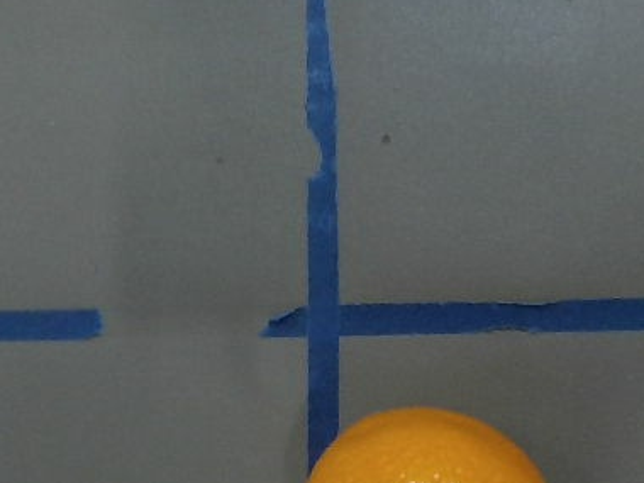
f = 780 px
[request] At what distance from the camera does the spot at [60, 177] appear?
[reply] 26.9 cm
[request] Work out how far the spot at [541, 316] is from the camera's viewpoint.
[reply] 23.8 cm
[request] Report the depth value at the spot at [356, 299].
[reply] 24.9 cm
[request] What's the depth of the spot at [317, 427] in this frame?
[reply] 24.9 cm
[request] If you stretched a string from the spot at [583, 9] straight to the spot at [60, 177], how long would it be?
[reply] 18.0 cm
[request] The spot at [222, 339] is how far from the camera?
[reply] 25.6 cm
